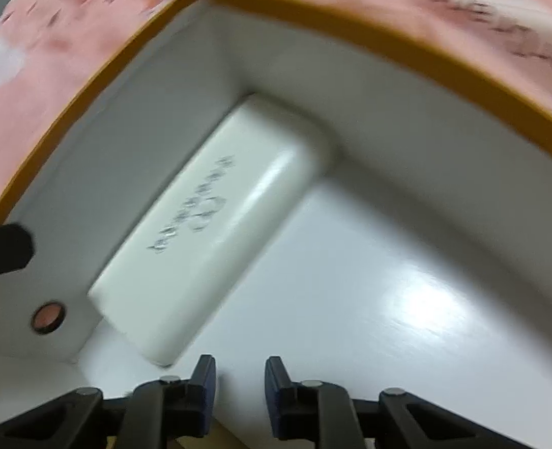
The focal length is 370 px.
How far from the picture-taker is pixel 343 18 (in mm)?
121

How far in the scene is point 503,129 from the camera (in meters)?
0.113

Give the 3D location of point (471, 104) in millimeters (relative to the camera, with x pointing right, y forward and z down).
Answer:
(68, 115, -43)

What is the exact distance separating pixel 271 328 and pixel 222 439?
0.214ft

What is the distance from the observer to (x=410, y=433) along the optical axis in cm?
6.4

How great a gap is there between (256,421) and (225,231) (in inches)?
4.01

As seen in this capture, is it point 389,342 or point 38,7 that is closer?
point 389,342

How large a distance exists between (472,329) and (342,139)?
0.397ft

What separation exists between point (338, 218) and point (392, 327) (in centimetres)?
6.6

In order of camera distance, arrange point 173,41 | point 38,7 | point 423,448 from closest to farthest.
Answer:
point 423,448 → point 173,41 → point 38,7

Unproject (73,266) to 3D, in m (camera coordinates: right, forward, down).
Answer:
(-0.103, 0.173, 0.019)

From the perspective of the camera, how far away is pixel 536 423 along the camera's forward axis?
0.147 metres

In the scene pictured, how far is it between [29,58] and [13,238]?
0.218 meters

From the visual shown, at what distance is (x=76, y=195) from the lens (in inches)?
6.09

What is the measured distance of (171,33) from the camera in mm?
151

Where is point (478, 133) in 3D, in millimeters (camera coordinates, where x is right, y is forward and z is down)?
(75, 124, -35)

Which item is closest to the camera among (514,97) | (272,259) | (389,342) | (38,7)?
(514,97)

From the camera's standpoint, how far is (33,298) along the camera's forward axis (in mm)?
157

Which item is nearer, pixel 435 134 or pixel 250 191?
pixel 435 134

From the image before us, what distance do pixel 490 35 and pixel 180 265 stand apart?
0.260m

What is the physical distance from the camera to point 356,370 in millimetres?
182

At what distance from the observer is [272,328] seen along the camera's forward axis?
0.197 metres

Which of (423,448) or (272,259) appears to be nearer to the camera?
(423,448)
